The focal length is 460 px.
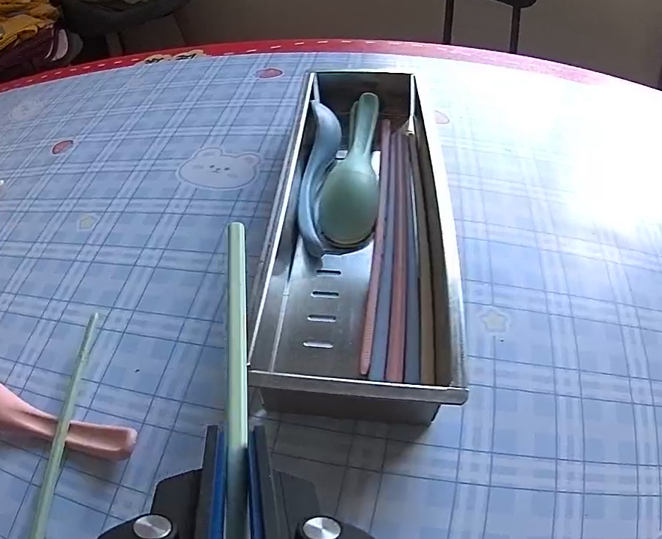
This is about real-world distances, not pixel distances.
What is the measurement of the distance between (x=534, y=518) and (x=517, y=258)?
15.7 cm

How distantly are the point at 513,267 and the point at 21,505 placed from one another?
12.35 inches

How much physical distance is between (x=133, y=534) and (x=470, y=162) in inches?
13.35

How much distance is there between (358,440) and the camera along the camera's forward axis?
0.205 metres

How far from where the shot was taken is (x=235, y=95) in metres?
0.434

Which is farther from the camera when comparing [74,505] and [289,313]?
[289,313]

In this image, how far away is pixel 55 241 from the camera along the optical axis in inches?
12.07

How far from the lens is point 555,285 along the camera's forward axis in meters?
0.264

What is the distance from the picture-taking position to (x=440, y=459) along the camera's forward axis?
0.198m

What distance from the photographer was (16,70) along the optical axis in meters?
0.701

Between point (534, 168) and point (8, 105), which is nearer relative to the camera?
point (534, 168)

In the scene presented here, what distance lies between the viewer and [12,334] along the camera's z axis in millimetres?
249

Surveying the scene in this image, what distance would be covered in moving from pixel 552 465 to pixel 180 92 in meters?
0.466

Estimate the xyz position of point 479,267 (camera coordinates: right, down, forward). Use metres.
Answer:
(0.092, -0.003, 0.274)

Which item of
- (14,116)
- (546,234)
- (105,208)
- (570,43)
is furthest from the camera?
(570,43)

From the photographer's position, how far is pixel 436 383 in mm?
216

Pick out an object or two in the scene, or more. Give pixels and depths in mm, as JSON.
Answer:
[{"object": "green chopstick", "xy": [235, 331], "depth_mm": 147}, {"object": "tray", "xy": [451, 301], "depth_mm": 206}, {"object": "plaid desk", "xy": [575, 346], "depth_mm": 235}]

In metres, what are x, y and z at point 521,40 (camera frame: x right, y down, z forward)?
(0.555, -0.634, 1.097)
